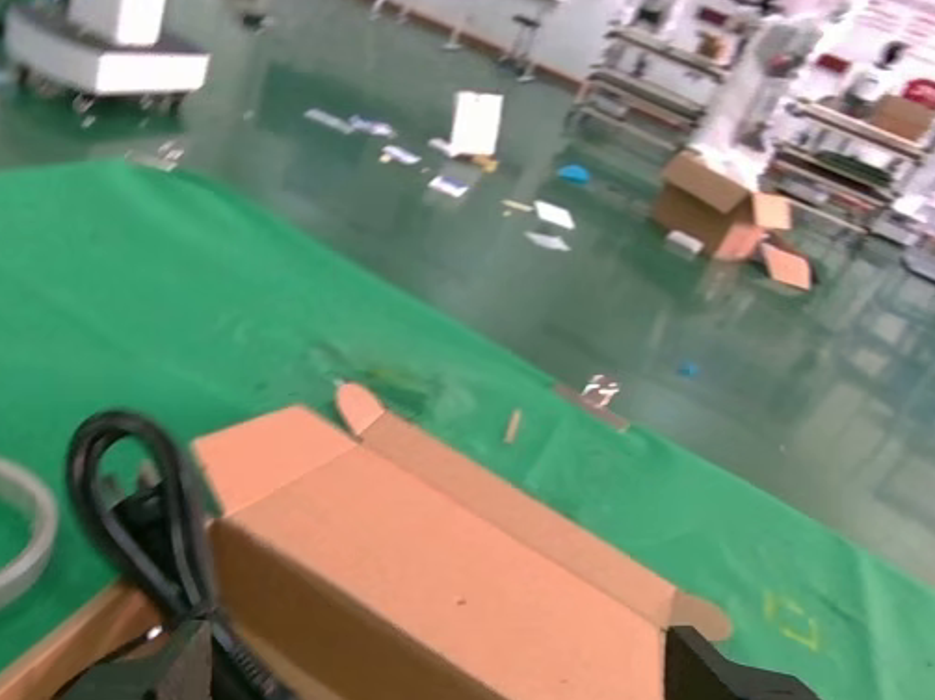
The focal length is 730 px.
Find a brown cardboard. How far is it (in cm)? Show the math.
Pixel: (906, 117)
Endpoints: (876, 105), (928, 128)
Apparent size = √((928 − 876)² + (128 − 105)²) = 57 px
Actual size ≈ 43.4 cm
Distance from the camera = focal length × actual size / apparent size = 730 × 43.4 / 57 = 555.8 cm
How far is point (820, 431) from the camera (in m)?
2.866
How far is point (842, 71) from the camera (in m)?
6.328
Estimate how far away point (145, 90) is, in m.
2.843
